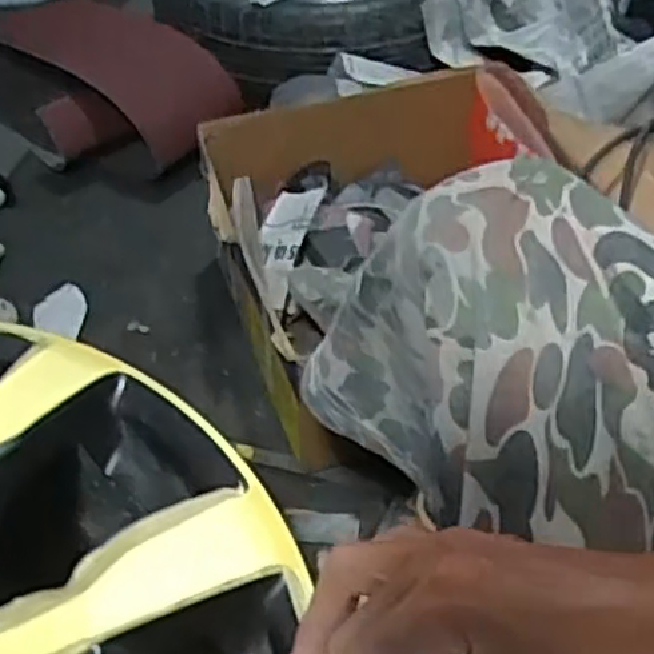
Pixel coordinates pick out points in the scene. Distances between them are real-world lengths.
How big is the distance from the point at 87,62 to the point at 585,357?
0.975 m

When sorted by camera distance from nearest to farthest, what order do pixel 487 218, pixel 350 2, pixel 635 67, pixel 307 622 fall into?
pixel 307 622, pixel 487 218, pixel 635 67, pixel 350 2

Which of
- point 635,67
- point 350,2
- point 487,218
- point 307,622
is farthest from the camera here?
point 350,2

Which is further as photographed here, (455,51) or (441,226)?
(455,51)

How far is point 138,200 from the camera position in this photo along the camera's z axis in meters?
1.189

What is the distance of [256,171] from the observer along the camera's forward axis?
104.4 centimetres

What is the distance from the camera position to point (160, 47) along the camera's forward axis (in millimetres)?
1207

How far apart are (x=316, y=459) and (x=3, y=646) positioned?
520 mm

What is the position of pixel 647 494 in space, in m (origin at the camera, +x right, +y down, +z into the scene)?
(0.128, 0.067, 0.373)

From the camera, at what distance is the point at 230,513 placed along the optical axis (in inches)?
16.33

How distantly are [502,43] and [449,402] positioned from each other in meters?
0.959

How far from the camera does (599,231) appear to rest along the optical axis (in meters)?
0.427

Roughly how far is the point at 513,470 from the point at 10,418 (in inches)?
9.79

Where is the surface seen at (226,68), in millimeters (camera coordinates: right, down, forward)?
(-134, -340, 1222)

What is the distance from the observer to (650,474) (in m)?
0.375

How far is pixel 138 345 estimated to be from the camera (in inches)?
40.44

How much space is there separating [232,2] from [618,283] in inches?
38.26

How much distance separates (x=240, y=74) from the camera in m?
1.270

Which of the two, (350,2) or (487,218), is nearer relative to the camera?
(487,218)

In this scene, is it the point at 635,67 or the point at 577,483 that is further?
the point at 635,67

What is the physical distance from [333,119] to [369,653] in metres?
0.804

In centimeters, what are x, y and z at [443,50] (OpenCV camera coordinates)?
(15.7, -37.4, 127.4)

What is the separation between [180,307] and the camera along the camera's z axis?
1.052 meters
